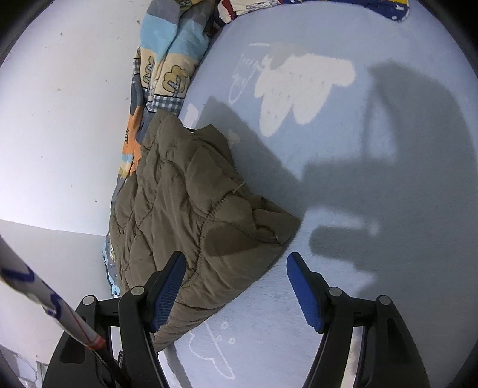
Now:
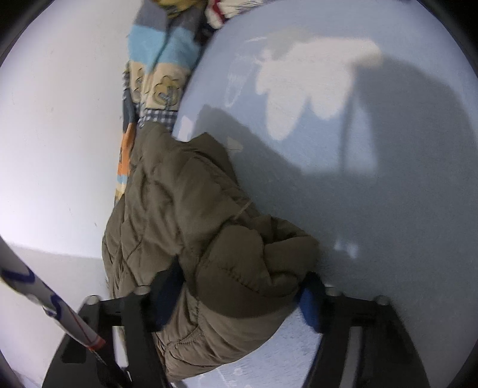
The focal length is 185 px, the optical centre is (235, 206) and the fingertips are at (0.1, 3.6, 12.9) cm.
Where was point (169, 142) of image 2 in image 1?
[182, 132]
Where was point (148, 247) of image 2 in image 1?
[156, 213]
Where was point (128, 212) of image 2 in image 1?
[142, 185]
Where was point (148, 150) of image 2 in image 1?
[163, 136]
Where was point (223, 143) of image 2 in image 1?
[224, 133]
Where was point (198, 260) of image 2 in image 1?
[206, 217]
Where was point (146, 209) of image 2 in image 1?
[158, 183]
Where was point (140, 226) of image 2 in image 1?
[152, 197]
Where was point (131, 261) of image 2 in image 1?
[144, 225]
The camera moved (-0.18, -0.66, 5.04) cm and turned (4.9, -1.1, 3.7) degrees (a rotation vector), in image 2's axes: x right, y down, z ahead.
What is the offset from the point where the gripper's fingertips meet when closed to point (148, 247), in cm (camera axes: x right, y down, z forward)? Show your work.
Same point in image 1: (156, 213)
Lens distortion: too large to triangulate
Depth by eye ≈ 13.4 cm
Right of the camera ≈ -7.1 cm
Down from the camera ≈ 3.3 cm
From the fingertips = (right, down, depth) - fingertips = (-7.1, 3.3, 13.4) - (0.1, 3.6, 12.9) = (-7.2, -0.3, 0.5) cm
Is that point where the fingertips would close? no
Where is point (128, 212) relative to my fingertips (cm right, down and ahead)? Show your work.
Same point in image 1: (142, 185)
Lens distortion: too large to triangulate
Depth by eye ≈ 16.8 cm
Right of the camera ≈ -11.1 cm
Down from the camera ≈ 0.6 cm
From the fingertips = (right, down, depth) - fingertips = (-11.1, 0.6, 16.8) - (0.1, 3.6, 12.9) = (-11.2, -3.0, 3.9) cm
Is that point where the fingertips would close? no
